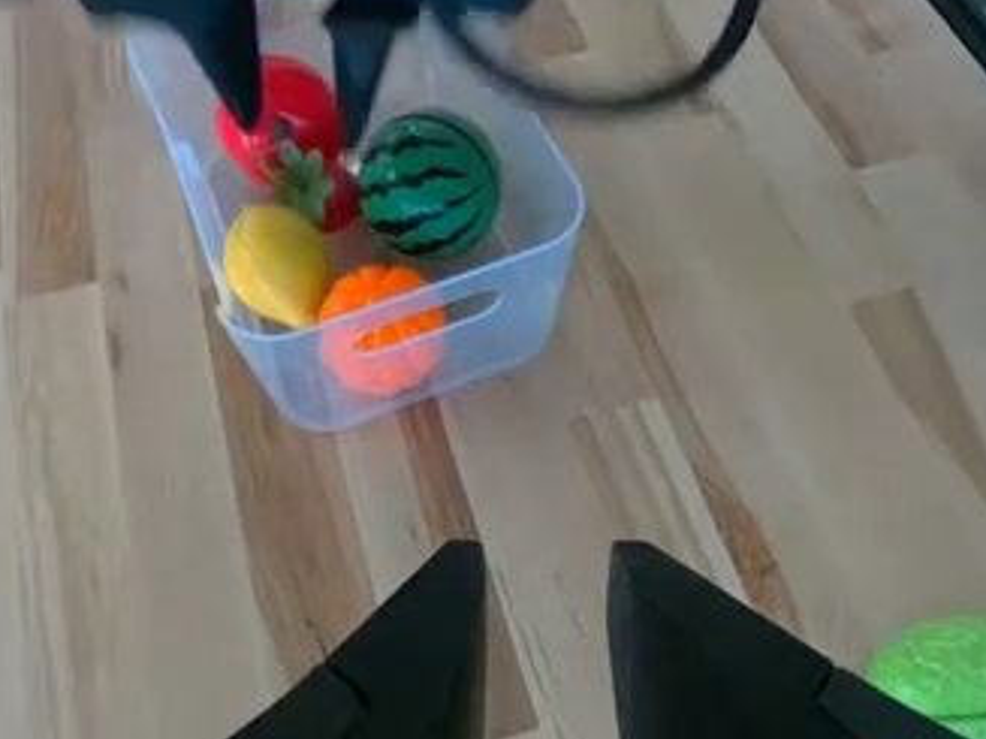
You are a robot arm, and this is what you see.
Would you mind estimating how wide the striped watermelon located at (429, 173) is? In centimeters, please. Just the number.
5.8
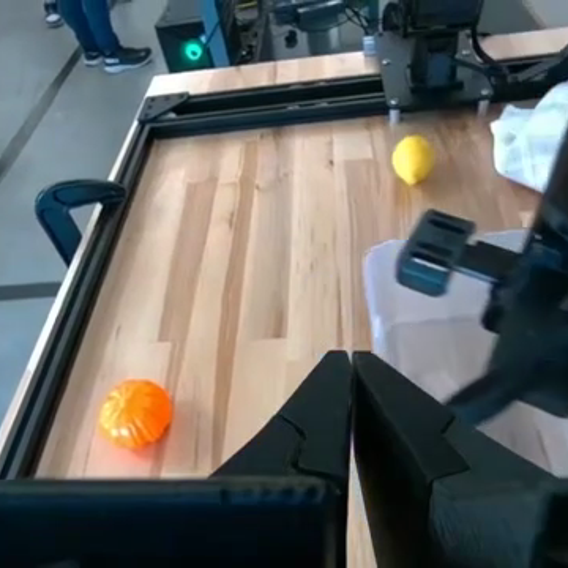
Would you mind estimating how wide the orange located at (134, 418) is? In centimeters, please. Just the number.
4.7
